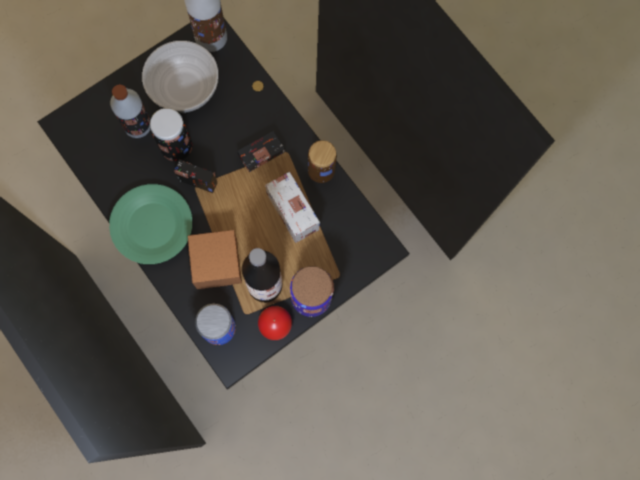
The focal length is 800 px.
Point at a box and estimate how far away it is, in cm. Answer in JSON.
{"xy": [214, 259], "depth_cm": 168.9}
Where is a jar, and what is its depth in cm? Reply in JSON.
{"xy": [311, 291], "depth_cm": 161.8}
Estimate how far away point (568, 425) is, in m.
2.631
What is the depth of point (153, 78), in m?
1.842
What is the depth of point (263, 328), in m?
1.683
